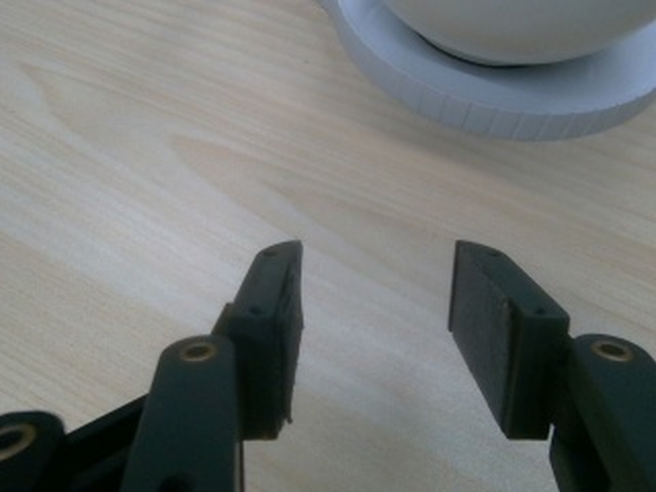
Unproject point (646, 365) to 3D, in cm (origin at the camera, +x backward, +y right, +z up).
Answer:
(-6.3, 4.6, -1.7)

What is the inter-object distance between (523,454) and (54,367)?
147mm

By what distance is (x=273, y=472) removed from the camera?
12.9cm

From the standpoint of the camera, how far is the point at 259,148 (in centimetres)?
18.0

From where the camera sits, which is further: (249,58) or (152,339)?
(249,58)

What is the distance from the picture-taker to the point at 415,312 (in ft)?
0.49

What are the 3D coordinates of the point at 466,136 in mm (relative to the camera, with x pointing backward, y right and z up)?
(-183, 57, 45)

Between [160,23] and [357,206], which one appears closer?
[357,206]

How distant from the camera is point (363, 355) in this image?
0.473ft

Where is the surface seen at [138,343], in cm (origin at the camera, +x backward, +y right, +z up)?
(-14.5, -6.2, -3.2)

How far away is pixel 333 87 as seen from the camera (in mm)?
194

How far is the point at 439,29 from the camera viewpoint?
16.1cm

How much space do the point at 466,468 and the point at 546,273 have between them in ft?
0.24

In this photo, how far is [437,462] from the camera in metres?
0.13

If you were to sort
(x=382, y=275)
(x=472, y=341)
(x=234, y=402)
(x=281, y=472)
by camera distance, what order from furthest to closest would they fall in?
1. (x=382, y=275)
2. (x=281, y=472)
3. (x=472, y=341)
4. (x=234, y=402)

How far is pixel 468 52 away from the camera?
0.551ft

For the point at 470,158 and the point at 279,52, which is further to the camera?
the point at 279,52

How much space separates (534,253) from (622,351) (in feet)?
0.33

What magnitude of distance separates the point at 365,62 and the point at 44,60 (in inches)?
5.66

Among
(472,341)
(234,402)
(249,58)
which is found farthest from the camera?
(249,58)

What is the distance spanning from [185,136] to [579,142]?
0.532ft

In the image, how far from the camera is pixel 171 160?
6.96 inches

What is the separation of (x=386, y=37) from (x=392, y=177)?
62 mm
